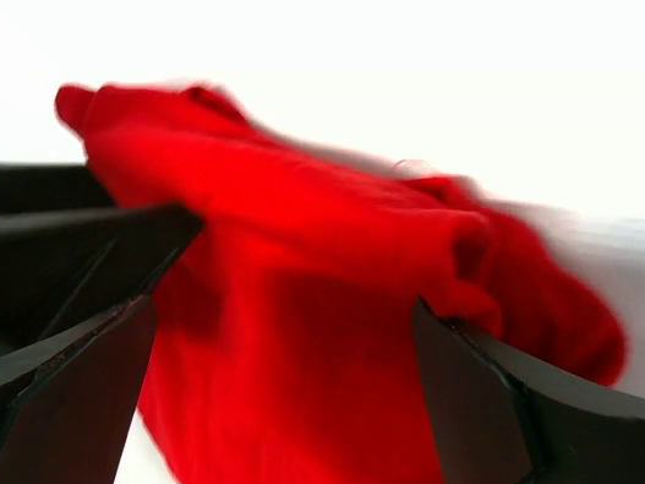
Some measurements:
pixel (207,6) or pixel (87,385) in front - Pixel (87,385).
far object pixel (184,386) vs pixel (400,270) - Pixel (184,386).
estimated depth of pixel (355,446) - 16.2 cm.
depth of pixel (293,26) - 18.6 cm.
